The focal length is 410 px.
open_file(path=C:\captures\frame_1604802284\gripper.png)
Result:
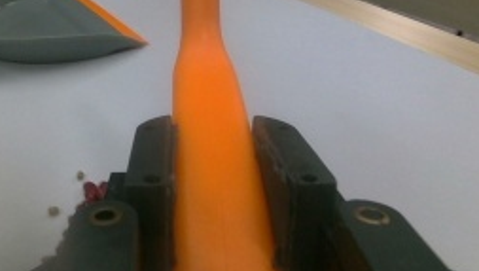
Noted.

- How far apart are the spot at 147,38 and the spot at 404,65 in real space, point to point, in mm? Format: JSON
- {"result_mm": 217}
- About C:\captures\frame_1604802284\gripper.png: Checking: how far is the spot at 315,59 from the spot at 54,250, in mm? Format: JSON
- {"result_mm": 252}
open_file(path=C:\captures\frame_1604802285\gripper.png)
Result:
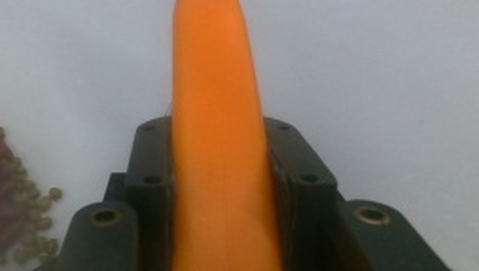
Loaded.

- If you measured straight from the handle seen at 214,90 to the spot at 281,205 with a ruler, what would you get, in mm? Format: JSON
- {"result_mm": 34}
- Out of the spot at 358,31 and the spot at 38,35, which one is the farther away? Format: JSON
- {"result": "spot at 358,31"}
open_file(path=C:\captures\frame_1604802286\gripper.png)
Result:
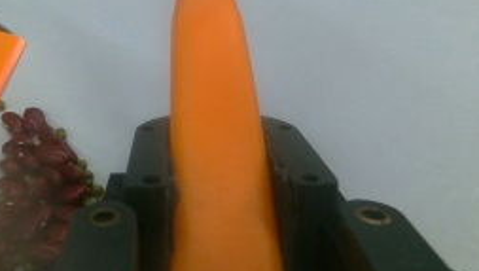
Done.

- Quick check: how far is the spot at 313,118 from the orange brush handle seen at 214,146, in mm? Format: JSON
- {"result_mm": 115}
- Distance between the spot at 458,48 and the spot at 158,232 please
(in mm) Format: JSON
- {"result_mm": 239}
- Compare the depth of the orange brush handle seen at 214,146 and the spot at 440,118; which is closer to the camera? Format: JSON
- {"result": "orange brush handle seen at 214,146"}
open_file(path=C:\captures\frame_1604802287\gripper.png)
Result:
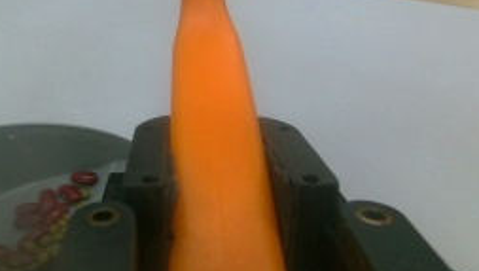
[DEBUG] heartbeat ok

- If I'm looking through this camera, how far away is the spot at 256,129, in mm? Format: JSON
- {"result_mm": 104}
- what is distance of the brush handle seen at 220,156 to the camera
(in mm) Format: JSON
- {"result_mm": 93}
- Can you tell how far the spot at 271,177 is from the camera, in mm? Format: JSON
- {"result_mm": 91}
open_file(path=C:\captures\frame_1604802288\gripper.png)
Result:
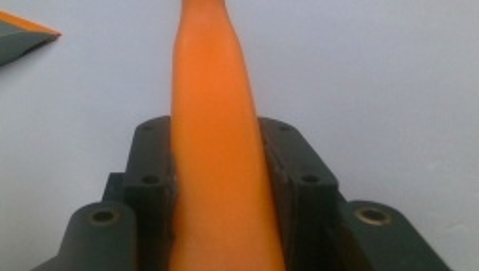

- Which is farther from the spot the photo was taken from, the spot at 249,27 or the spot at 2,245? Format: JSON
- {"result": "spot at 249,27"}
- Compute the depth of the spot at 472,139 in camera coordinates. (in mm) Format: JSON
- {"result_mm": 221}
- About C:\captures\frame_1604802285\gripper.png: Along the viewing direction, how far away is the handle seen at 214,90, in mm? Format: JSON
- {"result_mm": 103}
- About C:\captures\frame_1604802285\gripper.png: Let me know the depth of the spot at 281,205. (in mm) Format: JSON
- {"result_mm": 84}
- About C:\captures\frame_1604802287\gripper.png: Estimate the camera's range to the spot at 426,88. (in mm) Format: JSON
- {"result_mm": 278}
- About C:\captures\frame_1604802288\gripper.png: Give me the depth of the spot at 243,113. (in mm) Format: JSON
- {"result_mm": 105}
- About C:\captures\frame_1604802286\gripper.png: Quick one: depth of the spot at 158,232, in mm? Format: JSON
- {"result_mm": 77}
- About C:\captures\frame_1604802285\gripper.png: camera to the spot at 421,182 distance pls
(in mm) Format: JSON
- {"result_mm": 191}
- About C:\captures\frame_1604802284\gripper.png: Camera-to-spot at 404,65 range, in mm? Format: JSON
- {"result_mm": 354}
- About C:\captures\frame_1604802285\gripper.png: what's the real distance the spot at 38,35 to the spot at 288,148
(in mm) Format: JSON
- {"result_mm": 174}
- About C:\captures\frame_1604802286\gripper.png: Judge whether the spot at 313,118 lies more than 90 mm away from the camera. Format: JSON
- {"result": true}
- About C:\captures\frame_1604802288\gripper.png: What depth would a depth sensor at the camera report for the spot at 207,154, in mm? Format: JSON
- {"result_mm": 93}
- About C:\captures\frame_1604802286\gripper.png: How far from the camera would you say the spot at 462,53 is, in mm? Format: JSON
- {"result_mm": 255}
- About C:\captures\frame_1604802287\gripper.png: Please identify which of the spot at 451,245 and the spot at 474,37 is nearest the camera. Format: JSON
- {"result": "spot at 451,245"}
